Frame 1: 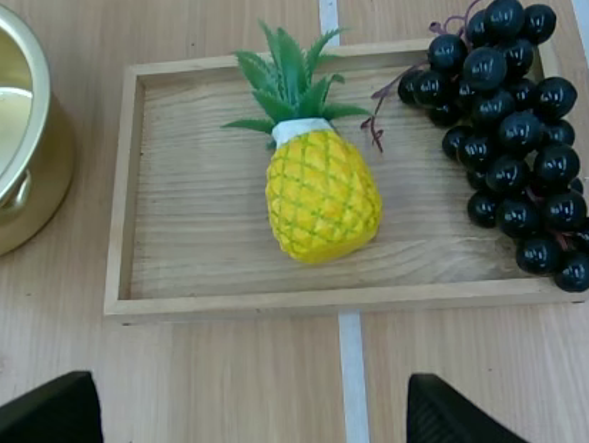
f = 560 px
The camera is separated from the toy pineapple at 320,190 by 10.4 inches.
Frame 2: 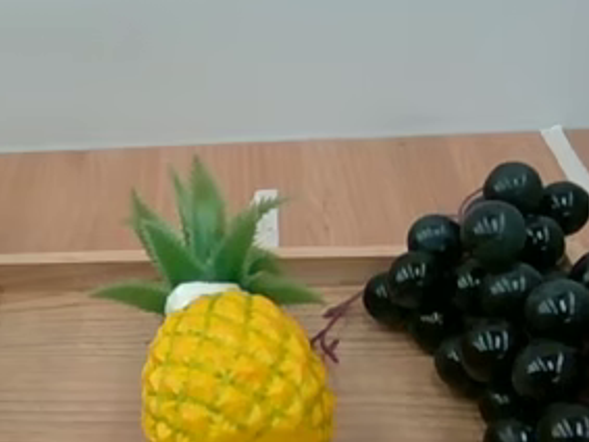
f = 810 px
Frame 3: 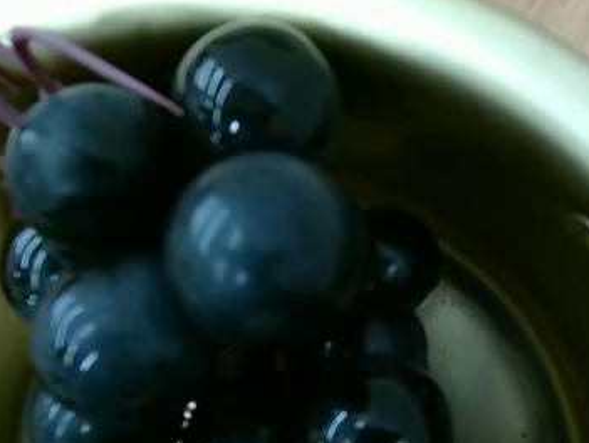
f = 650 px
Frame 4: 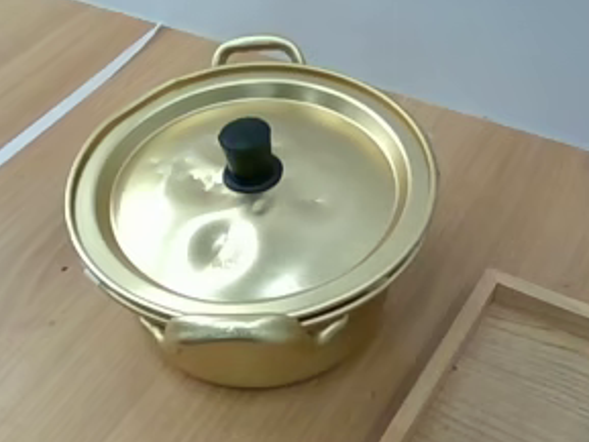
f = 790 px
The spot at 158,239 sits 13.8 inches from the camera.
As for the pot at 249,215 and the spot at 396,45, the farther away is the spot at 396,45.
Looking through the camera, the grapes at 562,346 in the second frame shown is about 9.7 inches away.
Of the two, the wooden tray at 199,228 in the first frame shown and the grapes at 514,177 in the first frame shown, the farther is the wooden tray.
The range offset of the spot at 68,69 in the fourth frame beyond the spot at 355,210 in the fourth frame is 9.3 inches.
